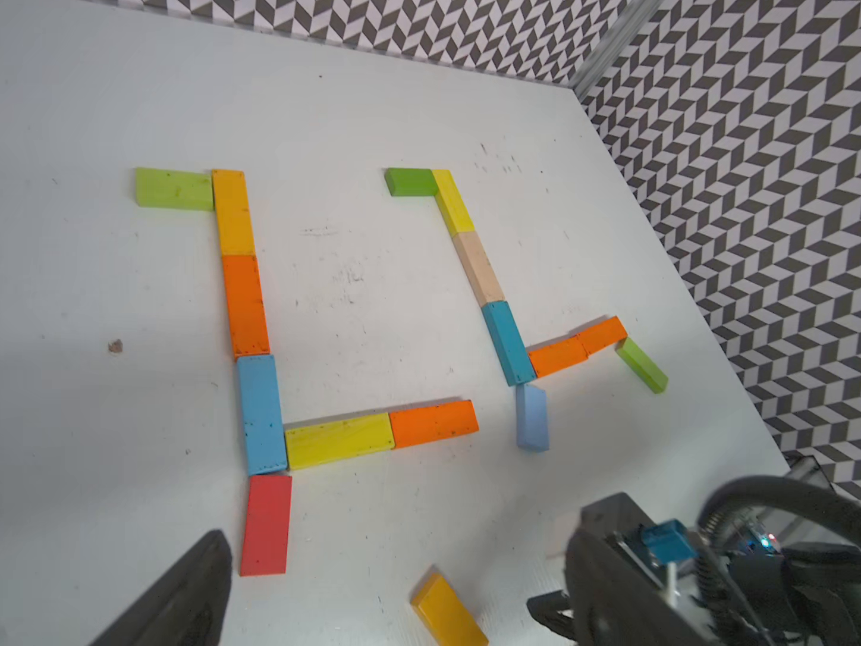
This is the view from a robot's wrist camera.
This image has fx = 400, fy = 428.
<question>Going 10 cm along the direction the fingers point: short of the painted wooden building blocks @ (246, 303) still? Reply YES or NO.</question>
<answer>YES</answer>
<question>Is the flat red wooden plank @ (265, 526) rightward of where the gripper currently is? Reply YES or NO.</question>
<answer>NO</answer>
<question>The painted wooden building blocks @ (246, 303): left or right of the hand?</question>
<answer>left</answer>
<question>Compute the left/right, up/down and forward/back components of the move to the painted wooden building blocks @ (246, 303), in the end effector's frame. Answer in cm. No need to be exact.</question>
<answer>11 to the left / 6 down / 25 forward</answer>
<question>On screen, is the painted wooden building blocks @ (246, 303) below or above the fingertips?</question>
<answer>above</answer>
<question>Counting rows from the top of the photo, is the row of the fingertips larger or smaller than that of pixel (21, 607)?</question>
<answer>smaller</answer>
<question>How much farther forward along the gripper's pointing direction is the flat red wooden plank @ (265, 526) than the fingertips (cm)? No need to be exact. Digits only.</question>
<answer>13</answer>
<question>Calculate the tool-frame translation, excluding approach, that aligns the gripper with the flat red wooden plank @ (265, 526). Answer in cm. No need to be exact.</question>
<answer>8 to the left / 17 down</answer>
